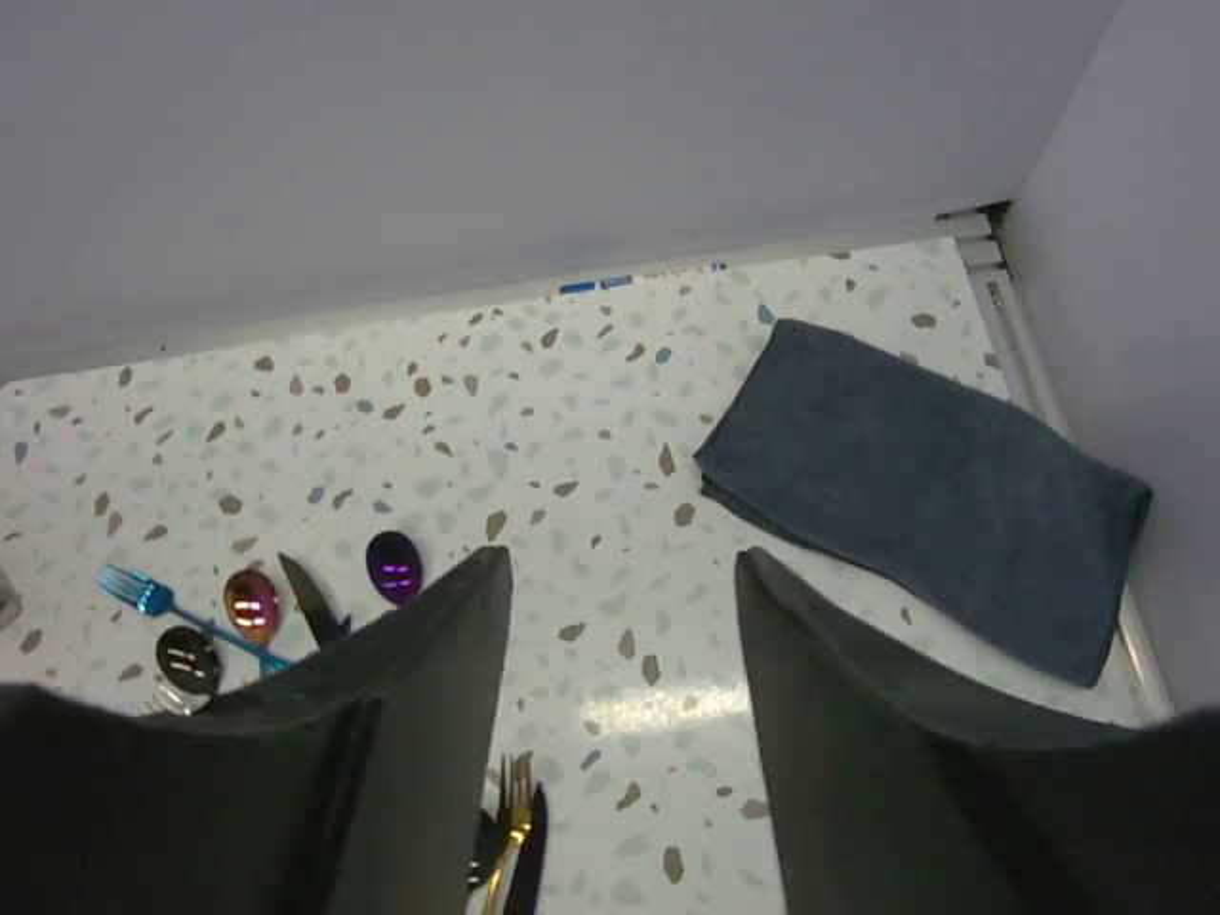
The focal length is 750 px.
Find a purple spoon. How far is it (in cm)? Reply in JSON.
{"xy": [391, 557], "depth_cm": 53.2}
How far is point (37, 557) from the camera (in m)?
0.586
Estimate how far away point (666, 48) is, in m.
0.467
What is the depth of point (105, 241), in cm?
56.7
